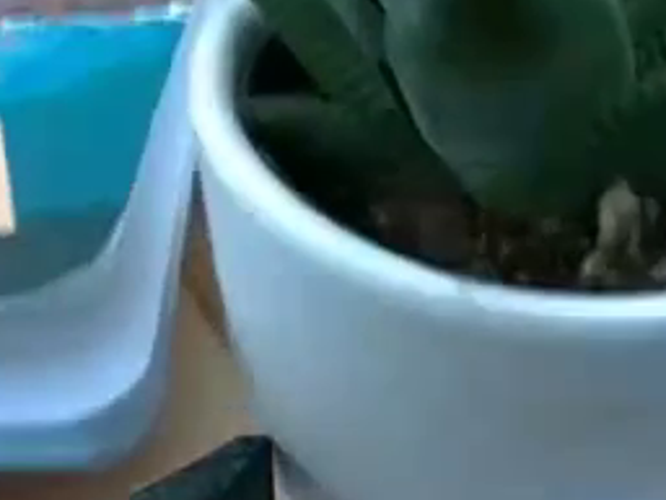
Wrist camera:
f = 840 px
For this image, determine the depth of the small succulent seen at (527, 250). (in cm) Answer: 8.9 centimeters.
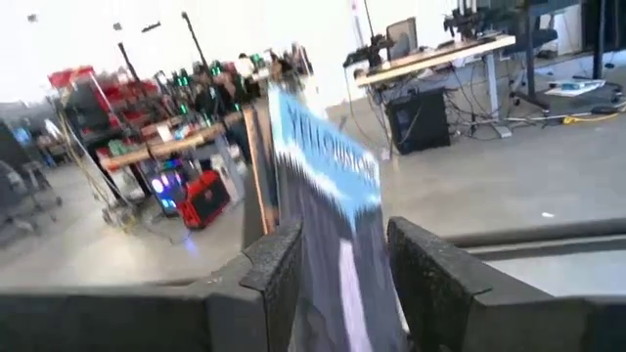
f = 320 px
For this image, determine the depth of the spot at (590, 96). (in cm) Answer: 280.6 centimeters.
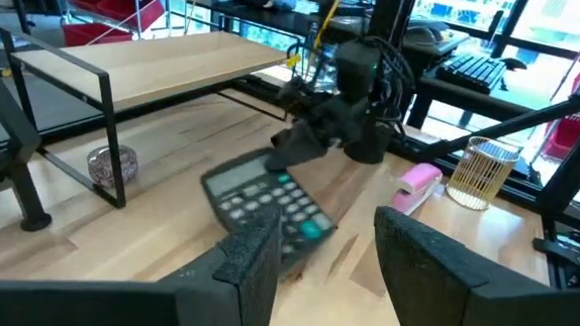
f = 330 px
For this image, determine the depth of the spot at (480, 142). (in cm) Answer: 59.5 centimeters.
